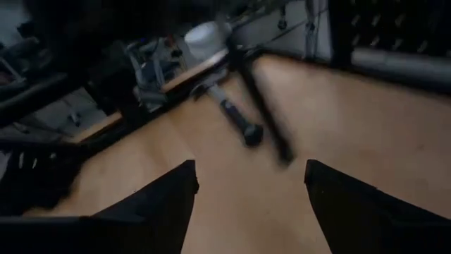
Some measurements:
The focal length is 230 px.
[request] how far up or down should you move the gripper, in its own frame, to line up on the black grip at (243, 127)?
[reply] 7.2 centimeters down.
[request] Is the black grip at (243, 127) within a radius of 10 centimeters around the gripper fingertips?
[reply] No.
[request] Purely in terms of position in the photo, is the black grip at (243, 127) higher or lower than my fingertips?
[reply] Higher.
